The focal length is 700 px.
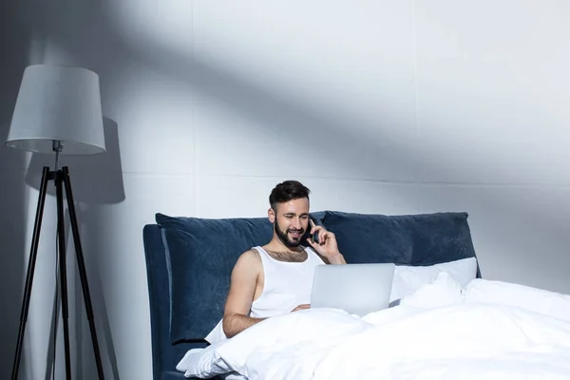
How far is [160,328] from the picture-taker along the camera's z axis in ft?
9.53

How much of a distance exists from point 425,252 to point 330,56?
131cm

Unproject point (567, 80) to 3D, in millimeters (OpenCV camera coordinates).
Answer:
(1998, -776, 4922)

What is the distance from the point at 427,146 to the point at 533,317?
7.98 ft

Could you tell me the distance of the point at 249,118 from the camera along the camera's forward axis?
388 cm

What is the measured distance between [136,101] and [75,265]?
2.93ft

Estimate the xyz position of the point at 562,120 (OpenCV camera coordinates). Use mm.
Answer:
(1949, -490, 4883)

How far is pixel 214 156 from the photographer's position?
12.3 feet

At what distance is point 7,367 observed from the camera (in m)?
3.31

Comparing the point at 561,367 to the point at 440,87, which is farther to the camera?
the point at 440,87

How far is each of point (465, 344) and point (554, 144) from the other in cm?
327

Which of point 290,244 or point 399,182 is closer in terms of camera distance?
point 290,244

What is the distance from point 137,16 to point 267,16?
0.75 m

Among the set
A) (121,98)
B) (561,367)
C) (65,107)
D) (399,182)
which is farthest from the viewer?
(399,182)

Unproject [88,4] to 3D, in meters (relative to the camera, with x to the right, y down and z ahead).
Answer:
(-1.00, -0.95, 3.57)

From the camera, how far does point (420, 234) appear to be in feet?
12.2

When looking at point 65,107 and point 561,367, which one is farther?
point 65,107

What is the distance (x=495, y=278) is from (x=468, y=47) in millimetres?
1534

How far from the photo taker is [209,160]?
375cm

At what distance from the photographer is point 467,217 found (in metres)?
4.43

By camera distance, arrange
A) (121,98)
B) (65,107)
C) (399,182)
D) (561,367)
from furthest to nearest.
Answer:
(399,182) → (121,98) → (65,107) → (561,367)

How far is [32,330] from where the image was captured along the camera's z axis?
3340 millimetres

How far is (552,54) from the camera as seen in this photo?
4.88m
